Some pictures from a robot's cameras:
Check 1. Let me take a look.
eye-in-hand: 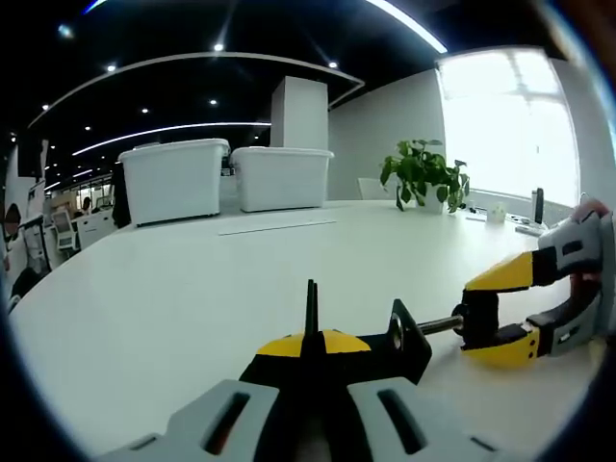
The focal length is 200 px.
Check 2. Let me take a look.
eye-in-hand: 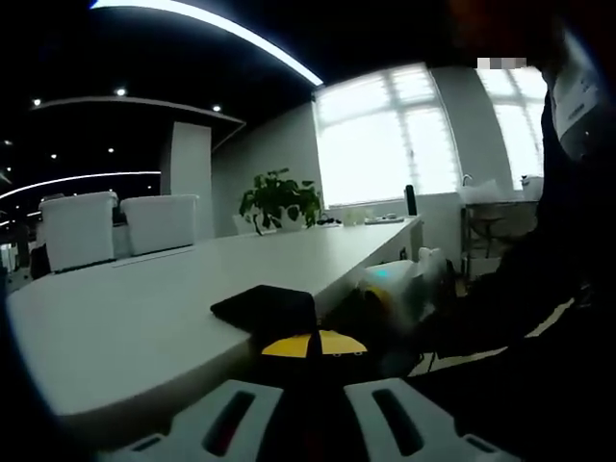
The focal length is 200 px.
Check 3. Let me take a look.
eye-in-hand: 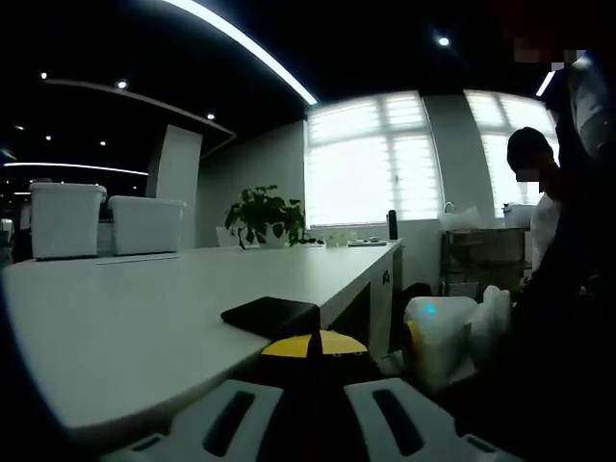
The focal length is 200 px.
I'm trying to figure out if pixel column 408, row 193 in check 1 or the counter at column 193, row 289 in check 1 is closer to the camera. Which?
The counter at column 193, row 289 in check 1.
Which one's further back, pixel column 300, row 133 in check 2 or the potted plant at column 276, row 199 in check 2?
Pixel column 300, row 133 in check 2.
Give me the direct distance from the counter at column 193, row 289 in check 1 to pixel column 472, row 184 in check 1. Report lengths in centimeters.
259.3 cm.
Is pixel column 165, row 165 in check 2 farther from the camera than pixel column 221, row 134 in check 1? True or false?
False.
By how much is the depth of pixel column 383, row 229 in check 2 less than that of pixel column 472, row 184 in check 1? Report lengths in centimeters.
120.9 cm.
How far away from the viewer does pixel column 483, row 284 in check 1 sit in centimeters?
8.0 cm.
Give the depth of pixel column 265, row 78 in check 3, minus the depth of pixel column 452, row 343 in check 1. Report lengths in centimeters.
212.5 cm.
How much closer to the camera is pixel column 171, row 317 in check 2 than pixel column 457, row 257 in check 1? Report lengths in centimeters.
15.1 cm.
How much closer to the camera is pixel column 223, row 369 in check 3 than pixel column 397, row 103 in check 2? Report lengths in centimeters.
192.8 cm.
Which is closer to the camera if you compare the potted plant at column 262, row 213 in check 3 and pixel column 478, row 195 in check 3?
The potted plant at column 262, row 213 in check 3.
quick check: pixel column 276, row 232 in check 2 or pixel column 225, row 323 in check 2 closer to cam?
Pixel column 225, row 323 in check 2.
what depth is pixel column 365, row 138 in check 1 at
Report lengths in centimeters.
324.0 cm.
